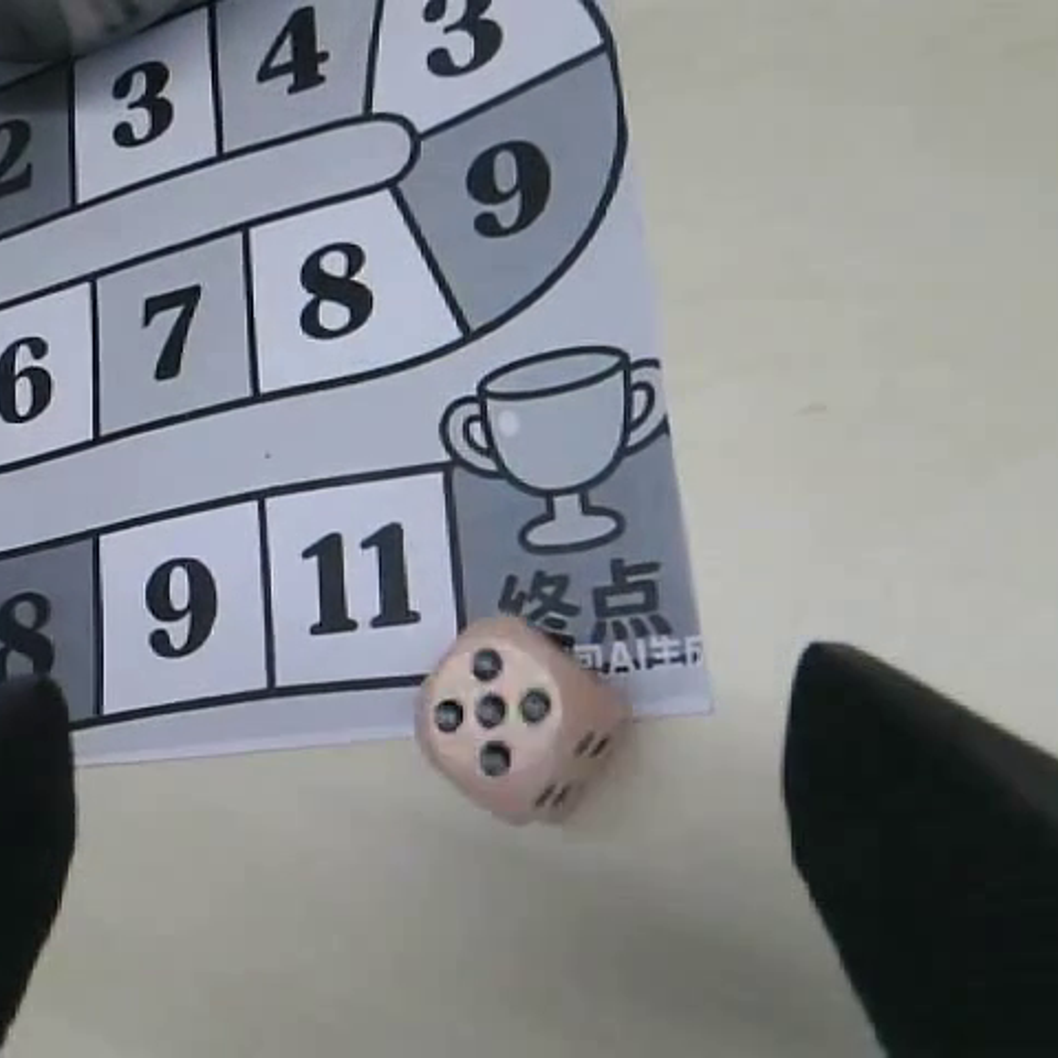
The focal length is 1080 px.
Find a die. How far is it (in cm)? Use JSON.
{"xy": [514, 721], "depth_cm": 19.3}
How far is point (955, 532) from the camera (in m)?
0.198
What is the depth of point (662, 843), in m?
0.207
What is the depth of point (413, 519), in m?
0.239
